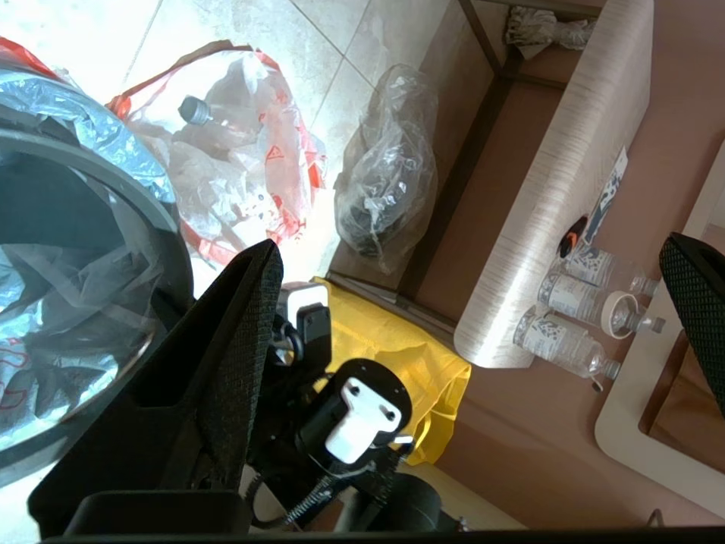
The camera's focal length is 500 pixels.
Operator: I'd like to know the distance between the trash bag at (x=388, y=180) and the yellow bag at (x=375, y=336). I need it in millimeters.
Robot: 272 millimeters or so.
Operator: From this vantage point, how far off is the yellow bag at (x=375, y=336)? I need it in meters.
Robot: I'd estimate 0.866 meters.
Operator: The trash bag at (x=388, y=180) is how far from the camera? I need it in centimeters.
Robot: It's about 85.8 centimeters away.
